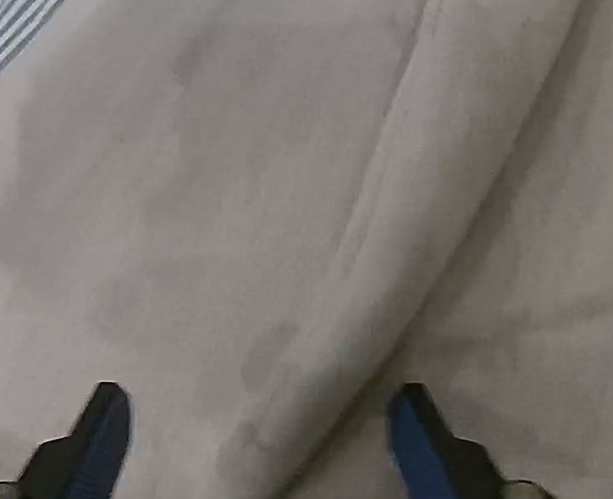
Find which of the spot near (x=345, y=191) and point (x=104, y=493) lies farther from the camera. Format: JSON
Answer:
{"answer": "spot near (x=345, y=191)"}
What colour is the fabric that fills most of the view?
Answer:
Greyish beige
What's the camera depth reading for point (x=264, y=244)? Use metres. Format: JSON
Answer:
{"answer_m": 0.142}
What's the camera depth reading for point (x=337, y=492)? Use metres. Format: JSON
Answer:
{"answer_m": 0.123}
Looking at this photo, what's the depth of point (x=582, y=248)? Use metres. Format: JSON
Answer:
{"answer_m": 0.105}
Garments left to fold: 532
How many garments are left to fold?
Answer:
There are 532 garments left to fold.
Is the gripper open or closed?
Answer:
It is open
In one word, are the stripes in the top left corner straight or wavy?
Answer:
Straight
